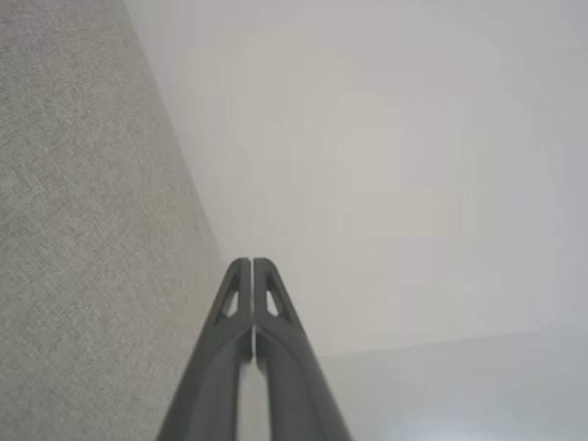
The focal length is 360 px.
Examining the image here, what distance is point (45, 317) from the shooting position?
0.563 feet

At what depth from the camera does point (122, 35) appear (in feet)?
0.986

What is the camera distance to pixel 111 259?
22.8 centimetres

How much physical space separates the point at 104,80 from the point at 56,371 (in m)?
0.203

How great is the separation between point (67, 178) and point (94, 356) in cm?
10.5

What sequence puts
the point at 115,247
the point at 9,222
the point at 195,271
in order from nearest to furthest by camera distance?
1. the point at 9,222
2. the point at 115,247
3. the point at 195,271

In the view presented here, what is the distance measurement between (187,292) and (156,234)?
0.206 feet

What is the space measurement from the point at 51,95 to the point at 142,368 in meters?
0.184

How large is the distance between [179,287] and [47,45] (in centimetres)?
20.2

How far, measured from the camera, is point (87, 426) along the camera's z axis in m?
0.187

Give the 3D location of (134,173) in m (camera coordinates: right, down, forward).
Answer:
(-0.125, -0.036, 0.273)

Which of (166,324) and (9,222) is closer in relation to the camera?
(9,222)

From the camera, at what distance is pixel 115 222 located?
23.9 cm

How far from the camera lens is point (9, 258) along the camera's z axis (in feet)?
0.515

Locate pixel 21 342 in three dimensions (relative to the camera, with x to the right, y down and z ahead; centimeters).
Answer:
(-12.6, 5.7, 15.7)

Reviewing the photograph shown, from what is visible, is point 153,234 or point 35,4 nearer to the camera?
point 35,4

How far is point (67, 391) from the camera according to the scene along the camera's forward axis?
17.9cm

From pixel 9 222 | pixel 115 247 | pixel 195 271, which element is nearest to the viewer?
pixel 9 222

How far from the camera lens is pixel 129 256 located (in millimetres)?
248

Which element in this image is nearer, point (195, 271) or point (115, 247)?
point (115, 247)

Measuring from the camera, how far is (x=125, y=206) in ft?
0.829

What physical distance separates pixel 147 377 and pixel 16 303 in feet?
0.372

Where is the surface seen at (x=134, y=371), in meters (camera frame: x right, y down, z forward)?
(-0.104, 0.100, 0.232)
